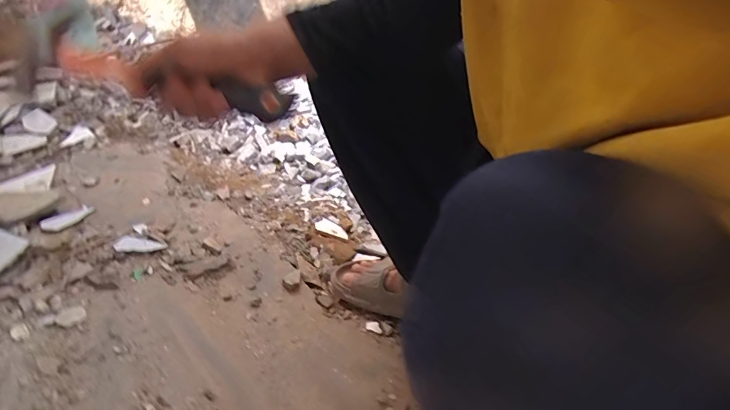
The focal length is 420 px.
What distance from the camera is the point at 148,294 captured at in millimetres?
634

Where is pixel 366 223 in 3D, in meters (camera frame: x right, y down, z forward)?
(-0.002, 0.039, 0.853)

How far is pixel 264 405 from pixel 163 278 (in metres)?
0.28

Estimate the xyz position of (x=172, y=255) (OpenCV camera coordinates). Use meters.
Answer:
(-0.341, 0.089, 0.699)

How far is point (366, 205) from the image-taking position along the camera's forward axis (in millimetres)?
586

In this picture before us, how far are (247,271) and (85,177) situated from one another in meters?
0.47

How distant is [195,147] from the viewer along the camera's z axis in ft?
3.43

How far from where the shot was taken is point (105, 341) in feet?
1.85

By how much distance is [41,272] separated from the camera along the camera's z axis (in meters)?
0.63

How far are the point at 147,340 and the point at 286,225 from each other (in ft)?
1.08

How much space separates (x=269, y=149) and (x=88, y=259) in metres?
0.51

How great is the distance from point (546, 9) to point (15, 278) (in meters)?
0.80

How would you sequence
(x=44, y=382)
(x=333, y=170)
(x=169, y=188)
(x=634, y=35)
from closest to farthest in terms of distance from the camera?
(x=634, y=35) → (x=44, y=382) → (x=169, y=188) → (x=333, y=170)

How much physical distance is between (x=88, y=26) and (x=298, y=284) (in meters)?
1.90

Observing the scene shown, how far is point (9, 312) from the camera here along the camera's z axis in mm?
575

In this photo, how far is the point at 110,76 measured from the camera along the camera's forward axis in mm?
1562

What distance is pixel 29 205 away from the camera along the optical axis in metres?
0.72

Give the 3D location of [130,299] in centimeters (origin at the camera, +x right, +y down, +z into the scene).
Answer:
(-37.4, 15.1, 62.3)

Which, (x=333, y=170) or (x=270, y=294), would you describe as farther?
(x=333, y=170)

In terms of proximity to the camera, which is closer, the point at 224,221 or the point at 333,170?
the point at 224,221

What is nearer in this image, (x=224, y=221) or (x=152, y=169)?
(x=224, y=221)

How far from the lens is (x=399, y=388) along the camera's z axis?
56.0cm

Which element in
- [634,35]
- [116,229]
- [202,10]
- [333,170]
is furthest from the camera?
[202,10]
